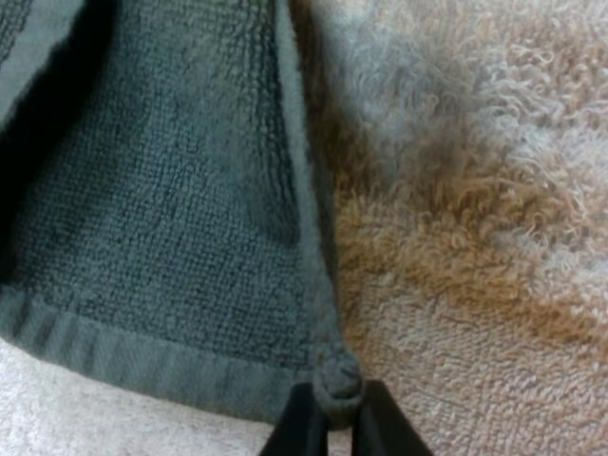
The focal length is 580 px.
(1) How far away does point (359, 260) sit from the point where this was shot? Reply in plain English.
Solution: In camera coordinates, point (359, 260) has a depth of 0.177 metres.
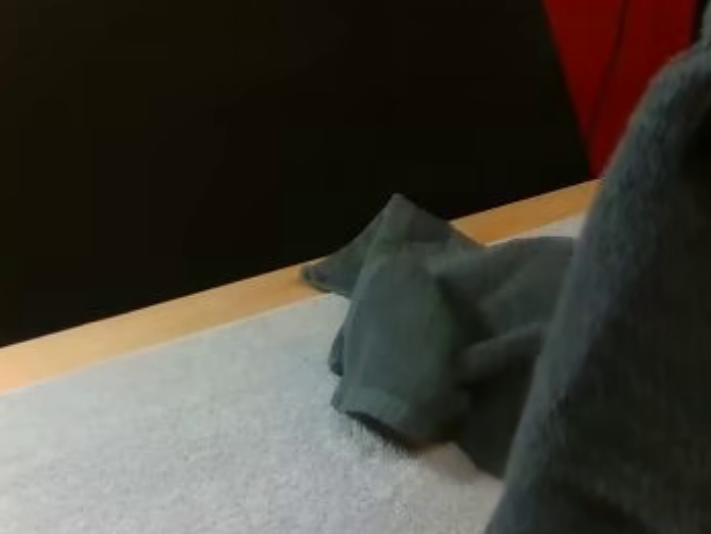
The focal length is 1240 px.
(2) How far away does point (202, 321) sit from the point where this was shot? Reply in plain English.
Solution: In camera coordinates, point (202, 321) has a depth of 0.784 metres.
